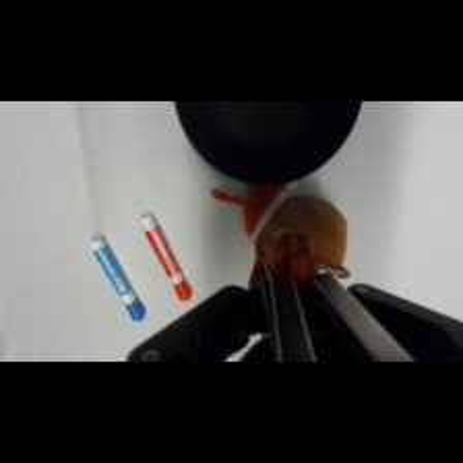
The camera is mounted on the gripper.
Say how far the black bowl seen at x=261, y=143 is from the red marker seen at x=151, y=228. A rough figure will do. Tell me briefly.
I get 17 cm.
